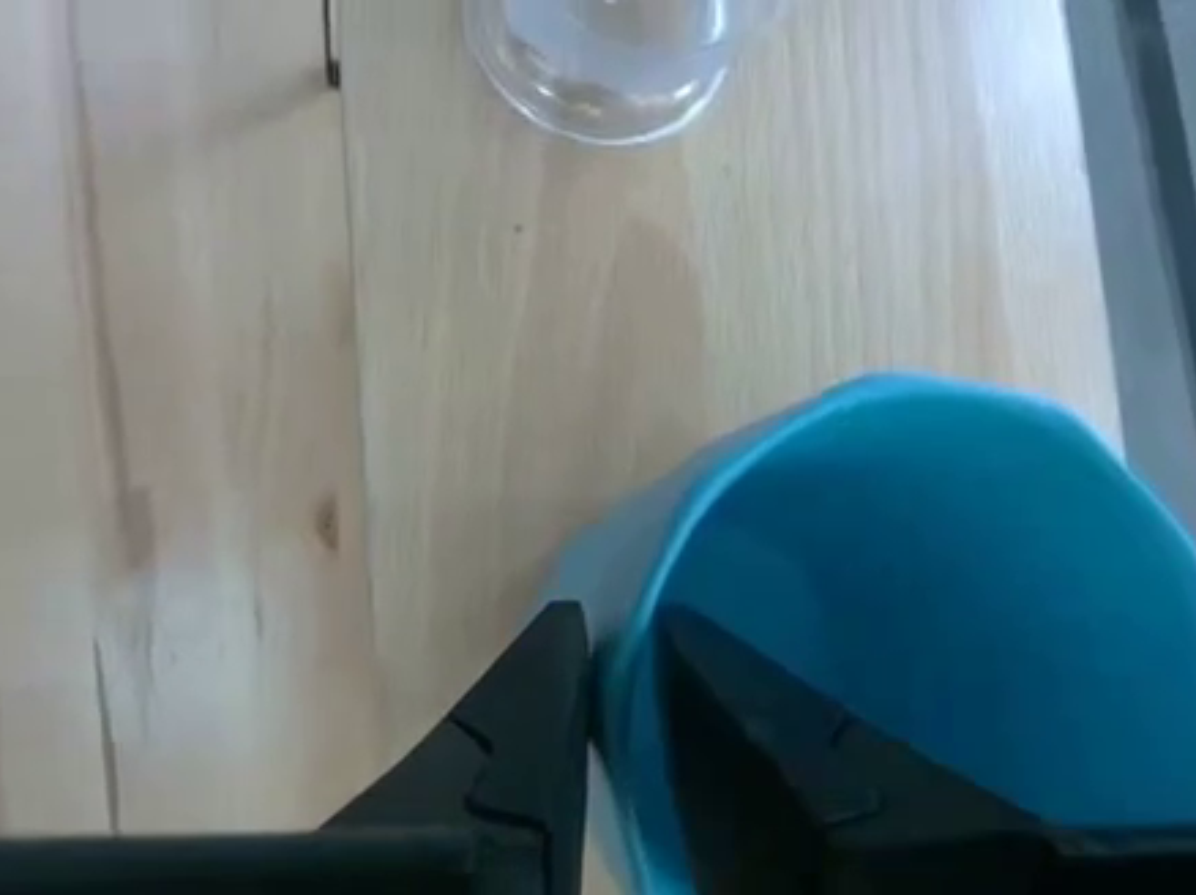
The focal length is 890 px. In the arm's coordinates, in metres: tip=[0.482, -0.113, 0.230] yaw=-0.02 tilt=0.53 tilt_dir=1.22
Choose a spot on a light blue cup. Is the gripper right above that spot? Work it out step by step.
Light blue cup: at (916, 533)
Going straight down, the gripper lands at: (468, 619)
Error right in the picture ≈ 0.056 m
Error up in the picture ≈ 0.017 m
Picture right, in the arm's axes = (cos(yaw), sin(yaw)) = (cos(-0.02), sin(-0.02)) = (1.000, -0.020)
Picture up, in the arm's axes = (-sin(yaw), cos(yaw)) = (0.020, 1.000)
Move = error right × picture right + error up × picture up = 0.056 × (1.000, -0.020) + 0.017 × (0.020, 1.000) = (0.056, 0.016) m
Target = tip + move = (0.482, -0.113) + (0.056, 0.016) = (0.538, -0.097) m
Length of the move = √(0.056² + 0.016²) = 0.058 m
Lined up (within 0.02 m)? 0.058 ≥ 0.02, so no
